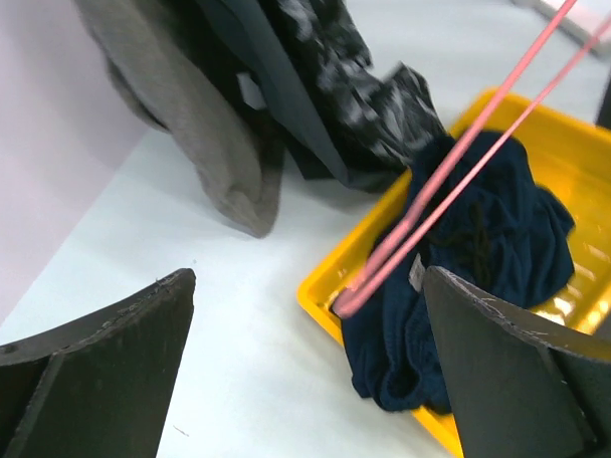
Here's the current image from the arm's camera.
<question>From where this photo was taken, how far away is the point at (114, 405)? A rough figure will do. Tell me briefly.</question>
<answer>9 centimeters or so.</answer>
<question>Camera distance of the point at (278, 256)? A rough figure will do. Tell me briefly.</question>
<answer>That's 55 centimeters.</answer>
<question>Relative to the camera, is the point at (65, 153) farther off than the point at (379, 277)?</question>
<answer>yes</answer>
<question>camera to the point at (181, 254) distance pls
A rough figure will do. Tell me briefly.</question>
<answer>Estimated at 59 centimeters.</answer>
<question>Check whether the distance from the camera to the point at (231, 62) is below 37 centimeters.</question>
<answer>no</answer>
